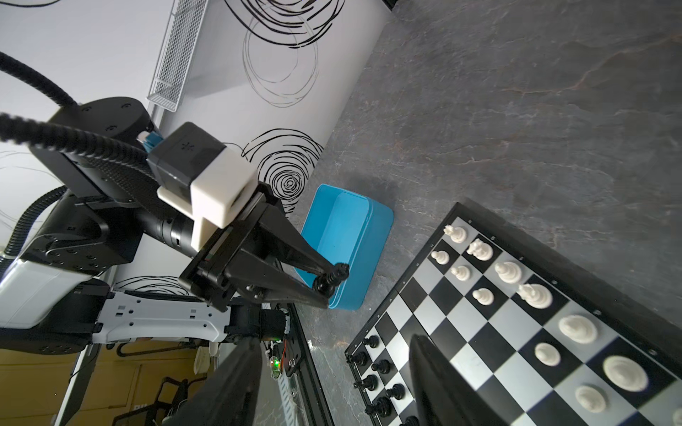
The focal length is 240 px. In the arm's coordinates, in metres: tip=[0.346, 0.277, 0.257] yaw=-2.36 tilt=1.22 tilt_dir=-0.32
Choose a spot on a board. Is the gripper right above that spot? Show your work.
Board: pixel (488, 338)
Spot straight below the gripper: (522, 352)
Gap right in the picture: about -0.026 m
Gap up in the picture: about 0.013 m
Picture right, in the arm's axes = (cos(yaw), sin(yaw)) = (cos(-2.36), sin(-2.36)) = (-0.710, -0.704)
Picture up, in the arm's axes = (-sin(yaw), cos(yaw)) = (0.704, -0.710)
Move = gap right * picture right + gap up * picture up = -0.026 * (-0.710, -0.704) + 0.013 * (0.704, -0.710) = (0.028, 0.009) m
New position = tip + move = (0.346, 0.277) + (0.028, 0.009) = (0.374, 0.286) m
Distance to move = sqrt(0.028^2 + 0.009^2) = 0.029 m
Lined up (within 0.02 m)? 0.029 >= 0.02, so no
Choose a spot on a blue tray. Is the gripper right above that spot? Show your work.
Blue tray: pixel (346, 227)
Spot straight below the gripper: (522, 352)
Gap right in the picture: about -0.242 m
Gap up in the picture: about 0.218 m
Picture right, in the arm's axes = (cos(yaw), sin(yaw)) = (cos(-2.36), sin(-2.36)) = (-0.710, -0.704)
Picture up, in the arm's axes = (-sin(yaw), cos(yaw)) = (0.704, -0.710)
Move = gap right * picture right + gap up * picture up = -0.242 * (-0.710, -0.704) + 0.218 * (0.704, -0.710) = (0.325, 0.016) m
New position = tip + move = (0.346, 0.277) + (0.325, 0.016) = (0.671, 0.293) m
Distance to move = sqrt(0.325^2 + 0.016^2) = 0.325 m
Lined up (within 0.02 m)? 0.325 >= 0.02, so no
